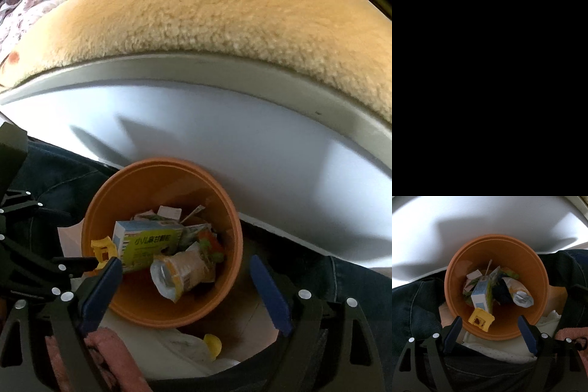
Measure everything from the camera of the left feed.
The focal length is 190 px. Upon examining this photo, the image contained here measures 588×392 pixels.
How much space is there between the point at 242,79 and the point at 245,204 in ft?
0.891

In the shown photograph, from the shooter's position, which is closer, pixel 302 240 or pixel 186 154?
pixel 186 154

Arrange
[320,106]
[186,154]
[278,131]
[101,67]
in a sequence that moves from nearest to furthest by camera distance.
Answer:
[320,106]
[101,67]
[278,131]
[186,154]

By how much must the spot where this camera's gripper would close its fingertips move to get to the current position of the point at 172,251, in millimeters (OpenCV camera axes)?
(-41, 63, 227)

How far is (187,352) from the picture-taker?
206mm

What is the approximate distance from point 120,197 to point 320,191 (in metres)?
0.300

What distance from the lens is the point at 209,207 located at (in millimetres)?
330

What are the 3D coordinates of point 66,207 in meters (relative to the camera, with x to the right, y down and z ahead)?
(-0.215, 0.016, 0.255)

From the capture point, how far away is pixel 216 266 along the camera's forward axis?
0.313 m

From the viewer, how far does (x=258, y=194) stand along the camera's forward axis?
0.878 ft

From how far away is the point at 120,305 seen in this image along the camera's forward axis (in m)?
0.216

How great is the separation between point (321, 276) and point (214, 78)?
0.231 m

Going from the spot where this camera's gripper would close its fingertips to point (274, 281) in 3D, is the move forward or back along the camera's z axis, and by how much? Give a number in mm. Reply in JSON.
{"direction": "back", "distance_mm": 47}

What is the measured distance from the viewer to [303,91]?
0.066 m

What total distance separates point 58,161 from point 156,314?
310mm

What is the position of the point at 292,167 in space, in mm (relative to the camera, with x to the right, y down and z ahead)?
(98, -30, 168)

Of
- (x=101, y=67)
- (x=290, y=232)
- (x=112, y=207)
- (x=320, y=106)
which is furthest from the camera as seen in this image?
(x=290, y=232)

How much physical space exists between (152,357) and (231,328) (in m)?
0.258

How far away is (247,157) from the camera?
19.6 cm

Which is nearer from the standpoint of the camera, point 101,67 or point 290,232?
point 101,67

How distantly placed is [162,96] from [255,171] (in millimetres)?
133

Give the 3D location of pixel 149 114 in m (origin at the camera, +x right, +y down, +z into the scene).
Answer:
(-0.053, -0.096, 0.198)

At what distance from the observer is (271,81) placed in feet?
0.233

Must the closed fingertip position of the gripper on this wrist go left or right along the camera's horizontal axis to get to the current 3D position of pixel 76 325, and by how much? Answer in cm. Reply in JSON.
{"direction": "left", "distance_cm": 4.2}

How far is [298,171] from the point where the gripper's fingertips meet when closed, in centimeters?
13.7

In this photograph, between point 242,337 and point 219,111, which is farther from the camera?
point 242,337

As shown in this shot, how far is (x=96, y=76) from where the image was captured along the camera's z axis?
11.6cm
